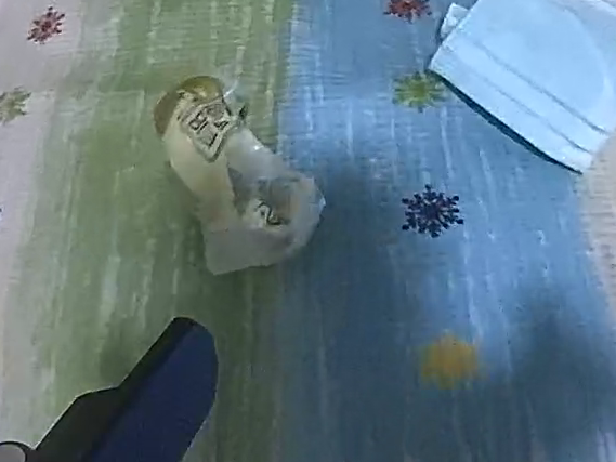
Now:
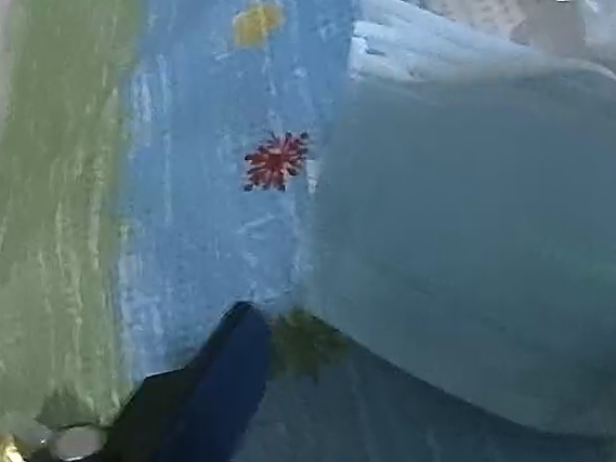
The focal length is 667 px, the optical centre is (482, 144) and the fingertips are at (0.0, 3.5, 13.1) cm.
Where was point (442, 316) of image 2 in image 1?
[519, 87]
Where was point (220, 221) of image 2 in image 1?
[365, 23]
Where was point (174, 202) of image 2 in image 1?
[332, 4]
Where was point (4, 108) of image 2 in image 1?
out of view
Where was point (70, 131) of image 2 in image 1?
out of view
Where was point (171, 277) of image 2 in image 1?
[328, 39]
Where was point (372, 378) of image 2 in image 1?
[456, 117]
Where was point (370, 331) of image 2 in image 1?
[470, 89]
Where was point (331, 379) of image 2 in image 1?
[430, 113]
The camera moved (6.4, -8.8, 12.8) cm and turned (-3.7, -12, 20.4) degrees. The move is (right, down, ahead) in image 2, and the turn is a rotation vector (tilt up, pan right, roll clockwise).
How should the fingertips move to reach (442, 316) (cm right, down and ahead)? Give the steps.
Match in image 1: (519, 87)
Lens distortion: small
Corrected for the turn = (519, 87) rotated by (3.7, 12, -20.4) degrees = (629, 7)
Parallax in y = 7 − 316 = -309 px
Pixels from centre = 7 − 144 = -137 px
Depth = (focal length × move down − pixels from centre × move ahead) ÷ parallax = (667 × (-8.8) − (-137) × 12.8) ÷ (-309) = (-5869.6 − (-1753.6)) ÷ (-309) = -4116 ÷ (-309) = 13.3 cm
Right of the camera = (x − centre x) × depth ÷ focal length = (442 − 482) × 13.3 ÷ 667 = -0.8 cm
Down from the camera = (y − centre y) × depth ÷ focal length = (316 − 144) × 13.3 ÷ 667 = 3.4 cm
From the fingertips = (right, down, depth) − fingertips = (-0.8, 3.4, 13.3) − (0.0, 3.5, 13.1) = (-0.8, -0.1, 0.2) cm
Between the fingers? yes
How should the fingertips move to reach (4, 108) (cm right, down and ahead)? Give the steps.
Match in image 1: out of view, so can't triangulate
Estimated depth ≈ 24.8 cm
Right of the camera ≈ -21.9 cm
Down from the camera ≈ -1.6 cm
From the fingertips = (right, down, depth) − fingertips = (-21.9, -1.6, 24.8) − (0.0, 3.5, 13.1) = (-21.9, -5.1, 11.7) cm
Between the fingers? no
